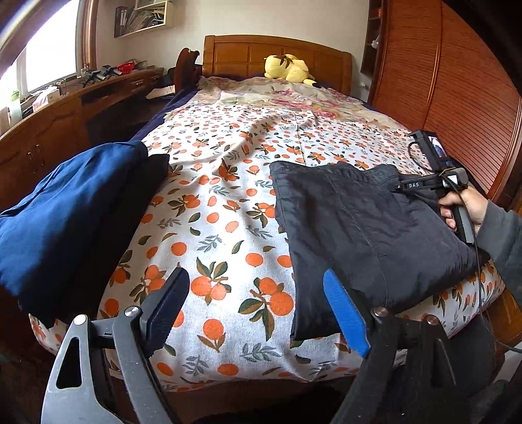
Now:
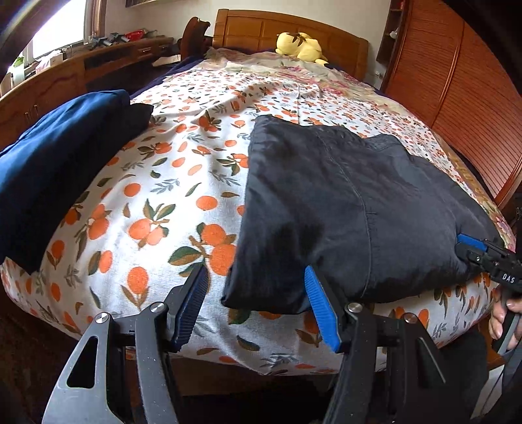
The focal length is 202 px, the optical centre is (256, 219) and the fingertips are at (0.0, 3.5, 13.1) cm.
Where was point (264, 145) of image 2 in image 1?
[293, 204]
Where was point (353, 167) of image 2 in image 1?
[362, 213]
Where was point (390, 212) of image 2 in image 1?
[394, 248]
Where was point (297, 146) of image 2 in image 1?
[315, 198]
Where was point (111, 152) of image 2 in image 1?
[141, 207]
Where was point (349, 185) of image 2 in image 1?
[362, 234]
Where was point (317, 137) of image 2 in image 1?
[329, 183]
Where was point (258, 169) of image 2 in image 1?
[296, 233]
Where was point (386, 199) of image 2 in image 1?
[391, 240]
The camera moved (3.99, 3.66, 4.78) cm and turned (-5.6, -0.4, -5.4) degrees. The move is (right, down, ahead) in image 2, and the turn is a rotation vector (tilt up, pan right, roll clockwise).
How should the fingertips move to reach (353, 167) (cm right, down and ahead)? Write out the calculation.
Match in image 1: (362, 213)
Lens distortion: too large to triangulate
Depth by eye ≈ 19.9 cm
Right of the camera ≈ 10.7 cm
Down from the camera ≈ -5.7 cm
From the fingertips = (right, down, depth) - fingertips = (10.7, -5.7, 19.9) - (0.0, 3.5, 13.1) = (10.7, -9.2, 6.8) cm
Between the fingers? no
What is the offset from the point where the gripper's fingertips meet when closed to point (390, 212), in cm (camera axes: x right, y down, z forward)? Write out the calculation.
Match in image 1: (394, 248)
Lens distortion: too large to triangulate
Depth by eye ≈ 14.6 cm
Right of the camera ≈ 11.6 cm
Down from the camera ≈ -0.6 cm
From the fingertips = (right, down, depth) - fingertips = (11.6, -0.6, 14.6) - (0.0, 3.5, 13.1) = (11.6, -4.1, 1.5) cm
Between the fingers? no
